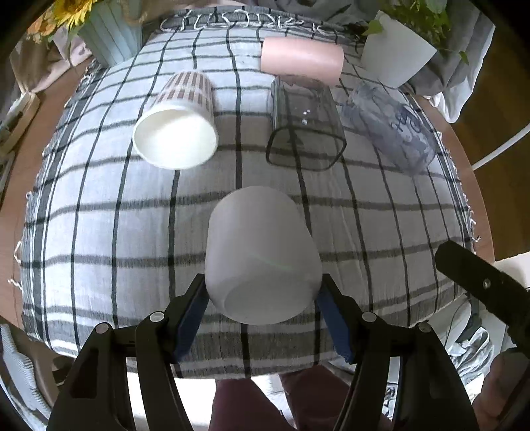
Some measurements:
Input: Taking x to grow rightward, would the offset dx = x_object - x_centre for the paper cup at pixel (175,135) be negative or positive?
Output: negative
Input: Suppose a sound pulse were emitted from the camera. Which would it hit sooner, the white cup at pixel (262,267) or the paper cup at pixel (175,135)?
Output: the white cup
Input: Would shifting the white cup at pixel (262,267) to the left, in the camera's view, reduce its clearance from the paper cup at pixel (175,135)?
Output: yes
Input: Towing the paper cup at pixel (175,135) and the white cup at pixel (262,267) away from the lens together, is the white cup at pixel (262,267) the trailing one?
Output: yes
